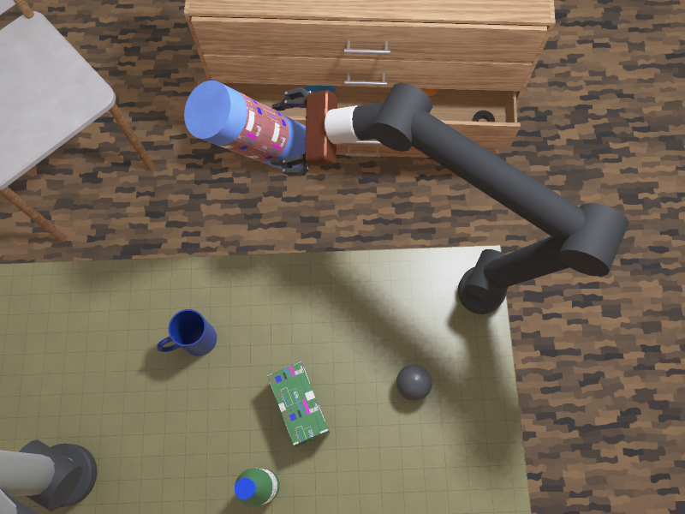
The box seen at 298,404 appears at a camera distance of 120.0 cm.
The surface at 596,128 appears at a camera distance of 237.9 cm.
The bottle seen at 242,124 appears at a camera distance of 101.3 cm.
The mug seen at 188,332 appears at a camera distance of 131.4 cm.
